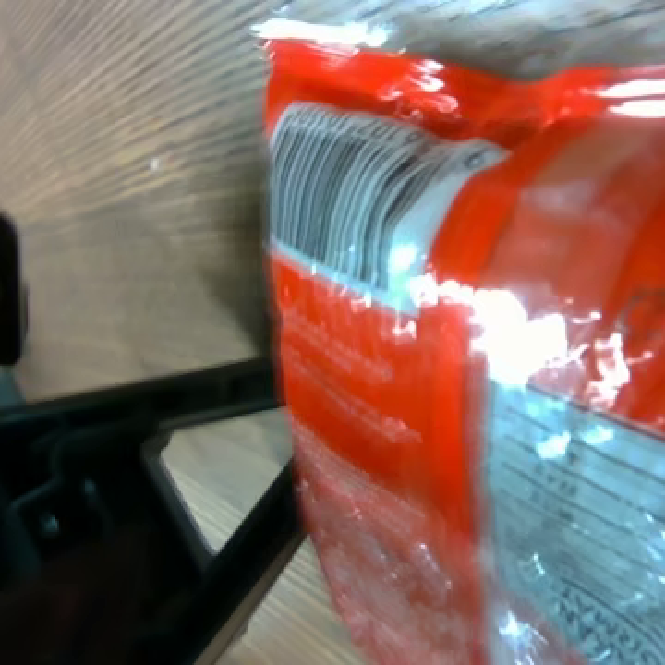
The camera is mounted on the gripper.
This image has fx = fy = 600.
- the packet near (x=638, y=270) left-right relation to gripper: Right
